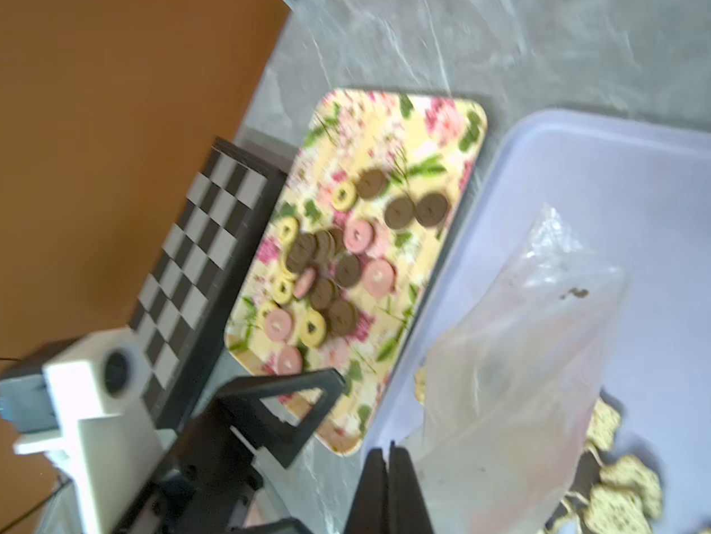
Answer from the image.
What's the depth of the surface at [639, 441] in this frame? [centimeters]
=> about 20.6 centimeters
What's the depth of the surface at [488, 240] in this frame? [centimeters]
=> about 28.7 centimeters
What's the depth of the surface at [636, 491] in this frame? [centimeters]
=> about 19.5 centimeters
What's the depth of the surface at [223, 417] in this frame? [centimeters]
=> about 25.0 centimeters
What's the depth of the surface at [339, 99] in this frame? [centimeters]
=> about 42.2 centimeters
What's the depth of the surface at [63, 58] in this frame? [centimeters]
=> about 46.8 centimeters
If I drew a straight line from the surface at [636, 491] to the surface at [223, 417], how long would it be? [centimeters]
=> about 24.1 centimeters
